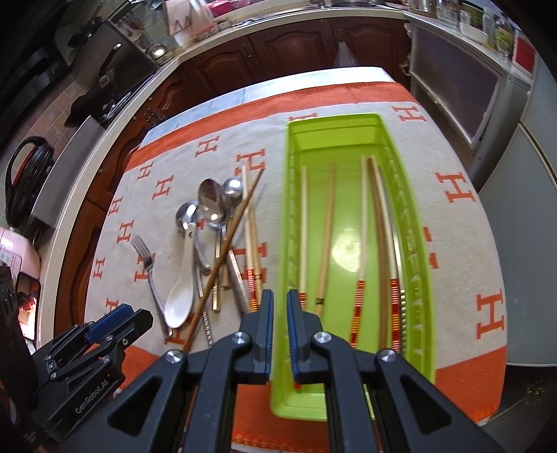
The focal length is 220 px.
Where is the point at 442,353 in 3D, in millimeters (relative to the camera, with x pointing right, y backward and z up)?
(150, -125, -112)

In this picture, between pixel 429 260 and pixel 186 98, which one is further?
pixel 186 98

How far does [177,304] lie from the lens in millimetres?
218

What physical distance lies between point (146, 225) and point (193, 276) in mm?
160

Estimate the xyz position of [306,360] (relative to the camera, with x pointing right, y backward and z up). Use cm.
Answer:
(1.1, -6.8, -4.9)

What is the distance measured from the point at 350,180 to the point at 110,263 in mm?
422

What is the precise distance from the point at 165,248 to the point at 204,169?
5.49 inches

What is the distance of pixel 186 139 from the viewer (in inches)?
15.49

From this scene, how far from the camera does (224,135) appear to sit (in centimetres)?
35.1

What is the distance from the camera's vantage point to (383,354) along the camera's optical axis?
0.063 meters

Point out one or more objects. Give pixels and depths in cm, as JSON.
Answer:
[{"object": "green tray", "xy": [418, 272], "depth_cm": 14.2}]

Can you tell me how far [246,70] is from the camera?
2.701ft

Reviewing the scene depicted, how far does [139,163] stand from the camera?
430 mm

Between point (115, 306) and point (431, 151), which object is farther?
point (115, 306)

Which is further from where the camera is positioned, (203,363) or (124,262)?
(124,262)

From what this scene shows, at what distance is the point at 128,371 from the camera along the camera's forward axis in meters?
0.200

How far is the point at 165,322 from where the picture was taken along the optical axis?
21.9cm

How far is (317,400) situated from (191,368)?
0.138 m
